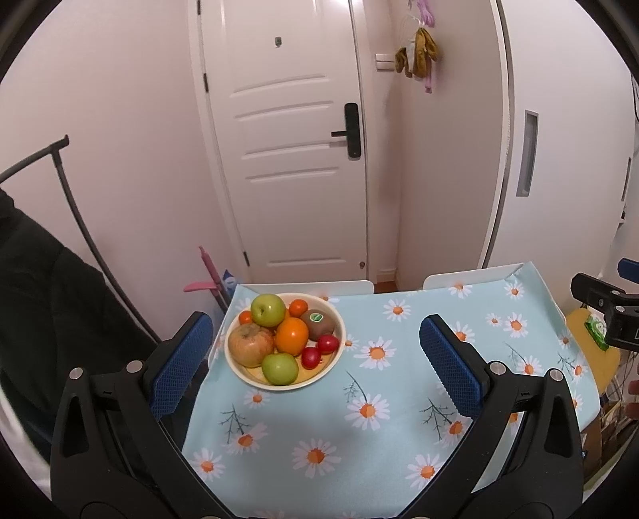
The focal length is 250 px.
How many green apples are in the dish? Two
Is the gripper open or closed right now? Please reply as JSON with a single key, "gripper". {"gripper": "open"}
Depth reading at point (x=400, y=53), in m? 0.681 m.
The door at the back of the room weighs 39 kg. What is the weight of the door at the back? 39 kg
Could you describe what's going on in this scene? A black gripper with blue pads reaches over a table covered in a light blue cloth printed with white daisies, where a round dish of colourful fruit sits. Behind the table are a white door with a dark handle, pale walls and a tall white cabinet. Something dark and padded with a curved black frame stands on the left.
